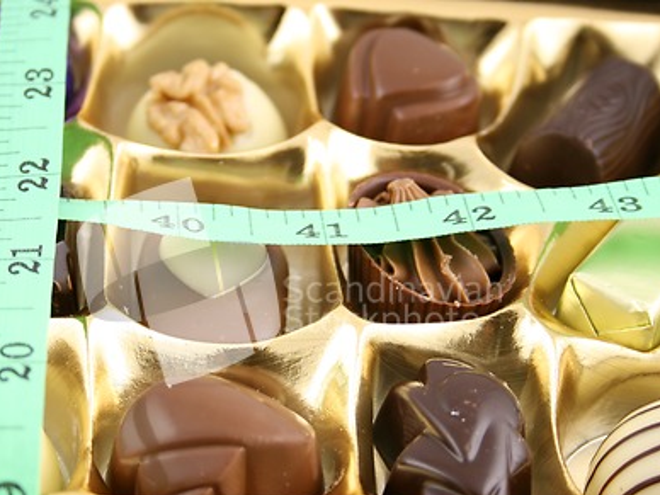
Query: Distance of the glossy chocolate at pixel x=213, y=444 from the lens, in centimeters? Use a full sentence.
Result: In this image, the depth of the glossy chocolate at pixel x=213, y=444 is roughly 25.9 cm.
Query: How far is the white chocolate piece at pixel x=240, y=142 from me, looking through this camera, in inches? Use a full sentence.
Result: The camera sees the white chocolate piece at pixel x=240, y=142 at a depth of 12.7 in.
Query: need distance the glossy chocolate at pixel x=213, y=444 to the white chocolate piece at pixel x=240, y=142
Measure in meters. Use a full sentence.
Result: Between the glossy chocolate at pixel x=213, y=444 and the white chocolate piece at pixel x=240, y=142, the distance is 0.081 m.
